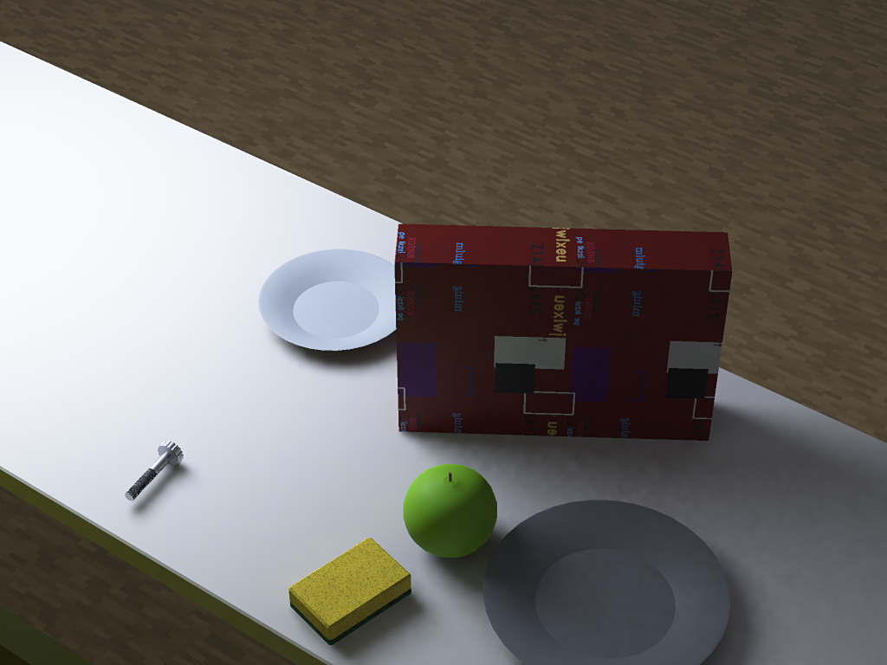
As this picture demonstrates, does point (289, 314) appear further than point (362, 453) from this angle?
Yes

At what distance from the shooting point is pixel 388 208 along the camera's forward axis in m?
3.199

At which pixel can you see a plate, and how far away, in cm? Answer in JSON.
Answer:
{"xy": [605, 588], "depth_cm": 154.0}

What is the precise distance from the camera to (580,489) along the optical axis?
1.631 m

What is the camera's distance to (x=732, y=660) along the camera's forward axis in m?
1.489

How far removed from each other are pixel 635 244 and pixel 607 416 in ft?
0.597

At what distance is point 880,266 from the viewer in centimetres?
307.9

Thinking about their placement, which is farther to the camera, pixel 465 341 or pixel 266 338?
pixel 266 338

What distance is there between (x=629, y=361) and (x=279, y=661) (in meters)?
1.029

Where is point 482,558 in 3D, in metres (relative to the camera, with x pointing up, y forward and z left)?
(-0.197, 1.571, -0.034)

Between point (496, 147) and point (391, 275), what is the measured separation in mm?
1539

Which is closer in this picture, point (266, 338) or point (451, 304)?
point (451, 304)

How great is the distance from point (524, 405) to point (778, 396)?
0.254m

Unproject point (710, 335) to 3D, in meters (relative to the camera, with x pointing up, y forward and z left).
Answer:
(-0.003, 1.586, -0.236)

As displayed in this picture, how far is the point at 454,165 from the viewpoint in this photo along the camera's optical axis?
3291 millimetres

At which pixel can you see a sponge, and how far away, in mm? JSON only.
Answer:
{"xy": [350, 590], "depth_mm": 1512}

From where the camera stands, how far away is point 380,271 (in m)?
1.835

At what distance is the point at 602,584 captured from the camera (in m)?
1.544

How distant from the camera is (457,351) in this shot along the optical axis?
1612 millimetres
